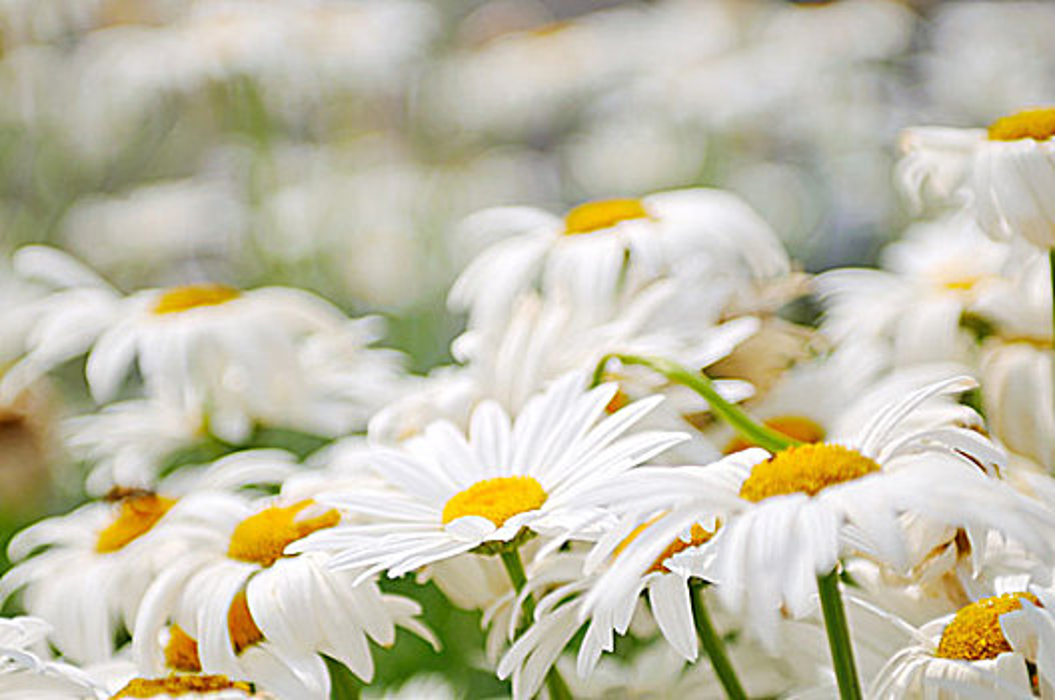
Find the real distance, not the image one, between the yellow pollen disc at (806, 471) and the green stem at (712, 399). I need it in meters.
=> About 0.061 meters.
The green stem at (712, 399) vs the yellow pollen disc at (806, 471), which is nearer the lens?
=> The yellow pollen disc.
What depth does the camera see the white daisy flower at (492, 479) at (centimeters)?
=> About 39.5 centimeters.
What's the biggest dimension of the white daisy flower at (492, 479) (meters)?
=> About 0.072 meters.
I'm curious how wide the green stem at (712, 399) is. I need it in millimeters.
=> About 4 millimeters.
